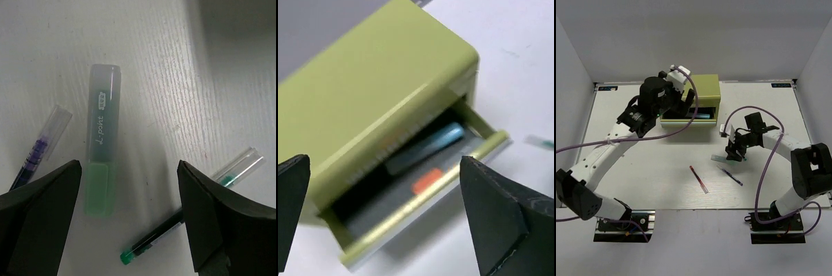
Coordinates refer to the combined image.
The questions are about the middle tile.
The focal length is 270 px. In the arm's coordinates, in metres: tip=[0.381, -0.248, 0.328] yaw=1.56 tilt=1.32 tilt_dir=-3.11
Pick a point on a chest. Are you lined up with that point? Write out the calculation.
Chest: at (357, 94)
Going straight down, the gripper lands at: (411, 210)
Offset right in the picture ≈ -0.052 m
Offset up in the picture ≈ 0.116 m
Picture right, in the arm's axes = (cos(yaw), sin(yaw)) = (cos(1.56), sin(1.56)) = (0.011, 1.000)
Picture up, in the arm's axes = (-sin(yaw), cos(yaw)) = (-1.000, 0.011)
Move = offset right × picture right + offset up × picture up = -0.052 × (0.011, 1.000) + 0.116 × (-1.000, 0.011) = (-0.117, -0.051) m
Target = tip + move = (0.381, -0.248) + (-0.117, -0.051) = (0.264, -0.299) m
Length of the move = √((-0.117)² + (-0.051)²) = 0.128 m
Lined up (within 0.02 m)? 0.128 ≥ 0.02, so no
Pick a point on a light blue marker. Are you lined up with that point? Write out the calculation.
Light blue marker: at (429, 145)
Going straight down, the gripper lands at: (411, 210)
Offset right in the picture ≈ 0.023 m
Offset up in the picture ≈ 0.092 m
Picture right, in the arm's axes = (cos(yaw), sin(yaw)) = (cos(1.56), sin(1.56)) = (0.011, 1.000)
Picture up, in the arm's axes = (-sin(yaw), cos(yaw)) = (-1.000, 0.011)
Move = offset right × picture right + offset up × picture up = 0.023 × (0.011, 1.000) + 0.092 × (-1.000, 0.011) = (-0.092, 0.024) m
Target = tip + move = (0.381, -0.248) + (-0.092, 0.024) = (0.289, -0.224) m
Length of the move = √((-0.092)² + 0.024²) = 0.095 m
Lined up (within 0.02 m)? 0.095 ≥ 0.02, so no
